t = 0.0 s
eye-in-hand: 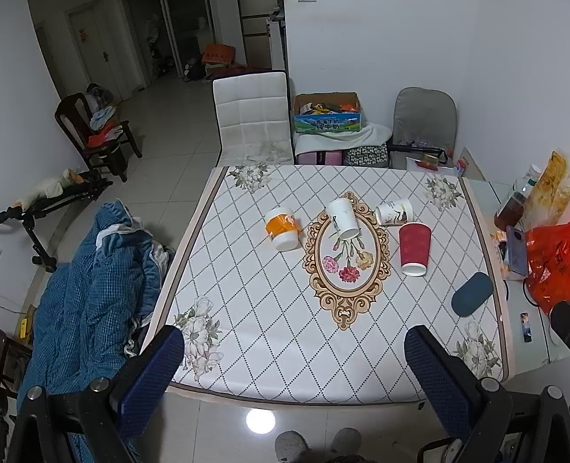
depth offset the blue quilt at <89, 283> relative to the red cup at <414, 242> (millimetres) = 376
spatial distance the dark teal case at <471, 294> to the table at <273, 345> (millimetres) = 471
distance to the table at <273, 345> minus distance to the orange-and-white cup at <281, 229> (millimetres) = -115
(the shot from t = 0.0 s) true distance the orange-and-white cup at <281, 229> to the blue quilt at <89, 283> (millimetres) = 970
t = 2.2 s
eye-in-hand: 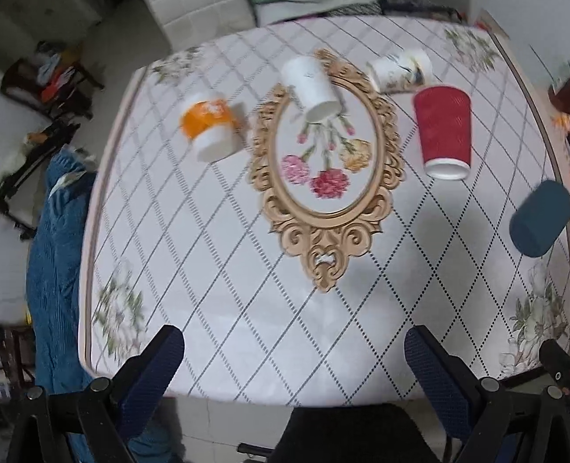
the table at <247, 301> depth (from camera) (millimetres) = 337
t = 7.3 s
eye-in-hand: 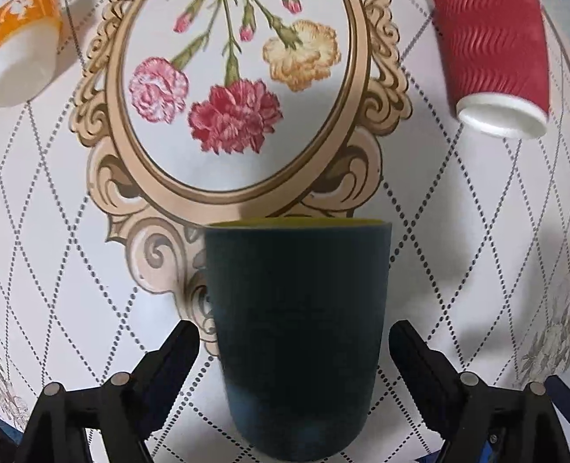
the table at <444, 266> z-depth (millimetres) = 149
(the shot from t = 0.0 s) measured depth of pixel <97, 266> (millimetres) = 938
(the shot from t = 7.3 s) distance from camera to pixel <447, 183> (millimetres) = 145
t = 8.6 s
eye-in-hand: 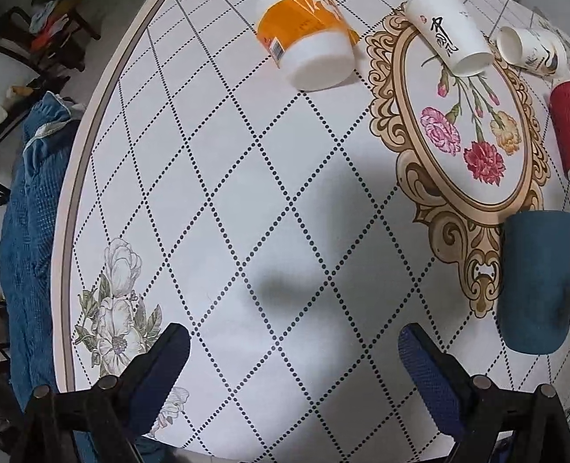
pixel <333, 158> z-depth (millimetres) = 212
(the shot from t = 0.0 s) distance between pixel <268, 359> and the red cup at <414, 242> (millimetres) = 431
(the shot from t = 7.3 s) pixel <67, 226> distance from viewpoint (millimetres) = 132
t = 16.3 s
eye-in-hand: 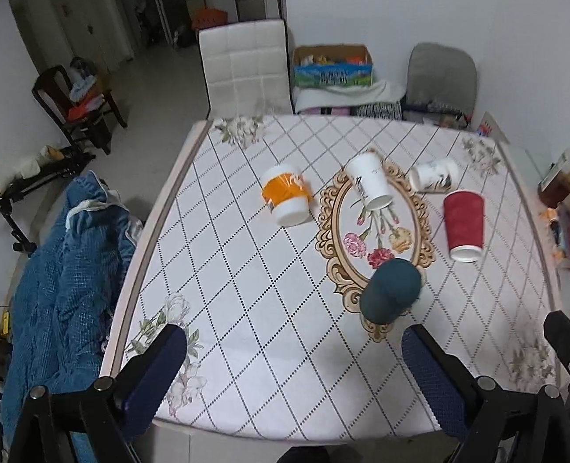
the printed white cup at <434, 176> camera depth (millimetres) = 464
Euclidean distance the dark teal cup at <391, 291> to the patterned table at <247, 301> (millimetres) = 224
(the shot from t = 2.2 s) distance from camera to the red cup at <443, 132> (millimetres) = 279
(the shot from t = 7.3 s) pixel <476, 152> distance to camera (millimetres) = 145
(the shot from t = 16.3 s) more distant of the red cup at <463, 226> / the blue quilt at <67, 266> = blue quilt
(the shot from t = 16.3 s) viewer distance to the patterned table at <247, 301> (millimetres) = 415
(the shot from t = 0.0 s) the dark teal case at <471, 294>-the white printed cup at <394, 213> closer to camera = dark teal case
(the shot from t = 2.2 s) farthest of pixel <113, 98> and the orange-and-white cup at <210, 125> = pixel <113, 98>
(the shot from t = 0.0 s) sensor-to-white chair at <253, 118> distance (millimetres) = 1420
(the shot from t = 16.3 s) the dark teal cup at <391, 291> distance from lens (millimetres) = 301
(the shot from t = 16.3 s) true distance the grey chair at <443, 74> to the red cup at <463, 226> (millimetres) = 1149
